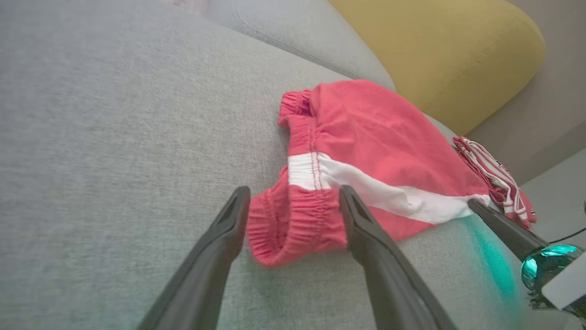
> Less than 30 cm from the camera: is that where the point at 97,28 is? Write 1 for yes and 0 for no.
1
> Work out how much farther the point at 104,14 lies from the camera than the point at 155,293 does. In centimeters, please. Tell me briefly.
Just about 9.4 cm.
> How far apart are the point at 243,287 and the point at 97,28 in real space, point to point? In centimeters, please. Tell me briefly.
23.9 cm
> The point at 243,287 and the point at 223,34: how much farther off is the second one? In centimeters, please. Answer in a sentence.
It's 16.5 cm deeper.
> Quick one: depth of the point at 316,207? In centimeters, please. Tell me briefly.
Depth: 11.5 cm.
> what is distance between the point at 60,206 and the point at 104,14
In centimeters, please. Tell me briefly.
Close to 20.0 cm.
